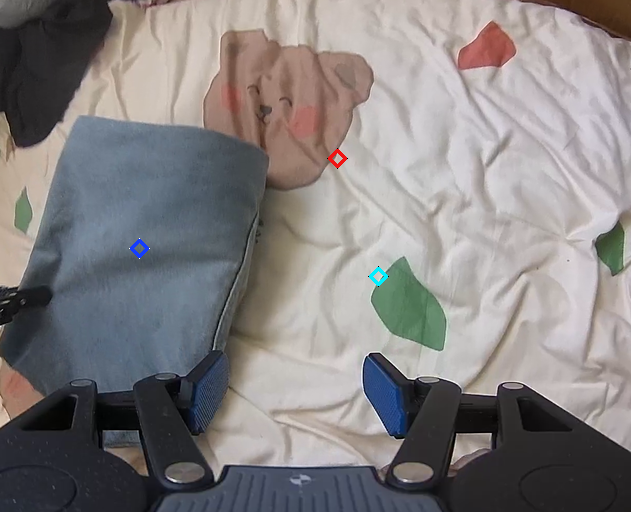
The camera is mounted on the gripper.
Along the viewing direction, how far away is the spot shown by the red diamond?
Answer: 35.0 centimeters
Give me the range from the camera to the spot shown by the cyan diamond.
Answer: 32.0 centimeters
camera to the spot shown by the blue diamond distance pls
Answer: 31.3 centimeters
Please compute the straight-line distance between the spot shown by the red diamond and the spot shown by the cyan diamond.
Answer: 11.5 centimeters
